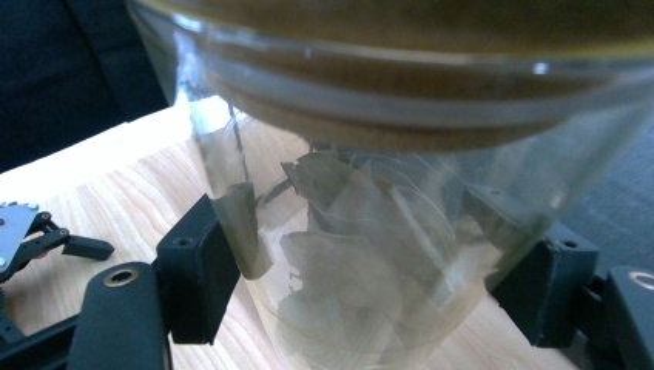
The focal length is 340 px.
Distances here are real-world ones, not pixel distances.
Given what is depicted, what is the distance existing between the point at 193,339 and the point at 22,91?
1.187 m

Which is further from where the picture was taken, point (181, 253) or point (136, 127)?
point (136, 127)

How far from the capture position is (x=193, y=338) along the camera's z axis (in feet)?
0.247

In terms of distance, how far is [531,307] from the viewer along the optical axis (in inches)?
3.05

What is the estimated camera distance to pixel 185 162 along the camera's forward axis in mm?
449

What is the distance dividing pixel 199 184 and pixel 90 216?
0.126 metres

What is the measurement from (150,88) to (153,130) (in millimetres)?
142

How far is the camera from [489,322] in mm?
322

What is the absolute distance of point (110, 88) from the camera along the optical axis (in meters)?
1.051

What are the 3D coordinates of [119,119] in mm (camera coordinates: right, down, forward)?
(-702, -221, 1131)

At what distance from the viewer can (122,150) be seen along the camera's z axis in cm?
105.9

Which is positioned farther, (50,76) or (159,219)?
(50,76)

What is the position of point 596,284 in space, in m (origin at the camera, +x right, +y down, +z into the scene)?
(0.060, 0.022, 0.073)

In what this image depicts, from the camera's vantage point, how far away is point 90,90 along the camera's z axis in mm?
1019

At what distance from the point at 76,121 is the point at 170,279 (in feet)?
4.084

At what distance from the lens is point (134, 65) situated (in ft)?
3.462

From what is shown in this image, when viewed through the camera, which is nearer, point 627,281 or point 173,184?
point 627,281
